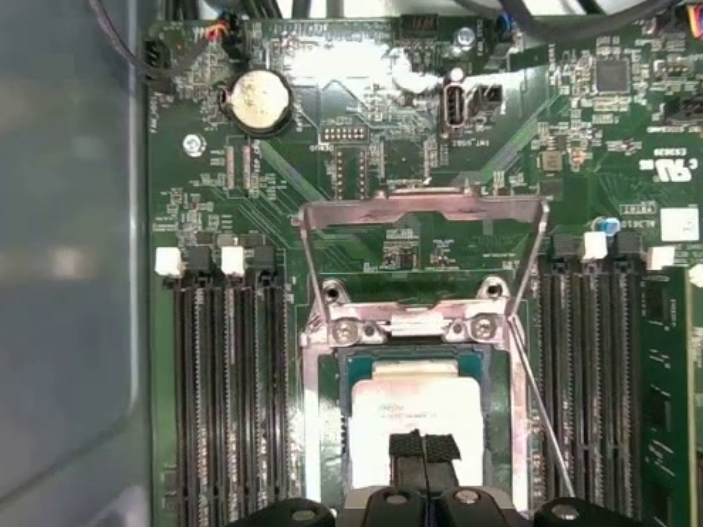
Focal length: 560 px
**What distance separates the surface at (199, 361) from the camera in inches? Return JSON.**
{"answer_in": 7.8}

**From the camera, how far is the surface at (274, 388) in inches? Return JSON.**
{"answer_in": 7.7}

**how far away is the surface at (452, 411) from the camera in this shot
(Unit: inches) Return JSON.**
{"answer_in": 7.4}

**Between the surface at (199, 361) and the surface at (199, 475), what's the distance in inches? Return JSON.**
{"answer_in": 1.5}

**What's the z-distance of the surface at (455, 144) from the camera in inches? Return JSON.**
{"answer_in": 7.6}

